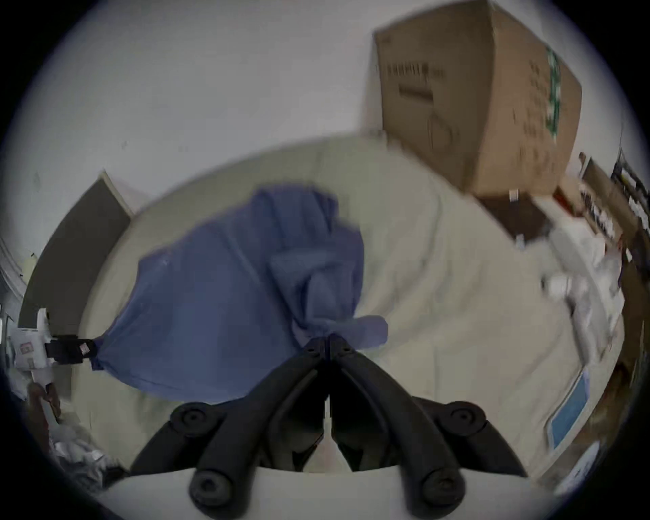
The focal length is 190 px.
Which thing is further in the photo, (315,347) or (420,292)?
(420,292)

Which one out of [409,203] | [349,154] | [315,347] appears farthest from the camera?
[349,154]

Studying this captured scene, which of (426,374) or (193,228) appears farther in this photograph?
(193,228)

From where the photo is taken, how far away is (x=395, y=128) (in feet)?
1.979

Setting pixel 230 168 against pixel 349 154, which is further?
pixel 230 168

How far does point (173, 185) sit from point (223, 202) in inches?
23.38

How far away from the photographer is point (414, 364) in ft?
0.578

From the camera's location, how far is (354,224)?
32.2cm

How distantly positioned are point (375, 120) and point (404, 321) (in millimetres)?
868

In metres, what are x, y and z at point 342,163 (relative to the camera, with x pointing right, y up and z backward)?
(0.048, 0.263, -0.479)

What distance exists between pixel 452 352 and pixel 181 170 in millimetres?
1166

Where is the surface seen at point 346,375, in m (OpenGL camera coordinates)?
(0.009, -0.050, -0.073)

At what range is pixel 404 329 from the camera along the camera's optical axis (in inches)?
7.98

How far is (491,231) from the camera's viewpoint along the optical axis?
27.0 centimetres

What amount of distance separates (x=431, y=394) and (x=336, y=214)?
301mm

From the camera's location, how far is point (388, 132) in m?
0.646

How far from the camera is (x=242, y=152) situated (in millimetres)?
737

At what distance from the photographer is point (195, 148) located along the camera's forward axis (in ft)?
2.174

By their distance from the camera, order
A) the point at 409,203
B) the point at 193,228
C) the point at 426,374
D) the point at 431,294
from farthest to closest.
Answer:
the point at 193,228
the point at 409,203
the point at 431,294
the point at 426,374

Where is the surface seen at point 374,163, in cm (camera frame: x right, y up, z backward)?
(13.3, 26.1, -46.4)

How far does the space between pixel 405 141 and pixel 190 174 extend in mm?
964

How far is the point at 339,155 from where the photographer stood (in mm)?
521

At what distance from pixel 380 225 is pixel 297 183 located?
0.791ft
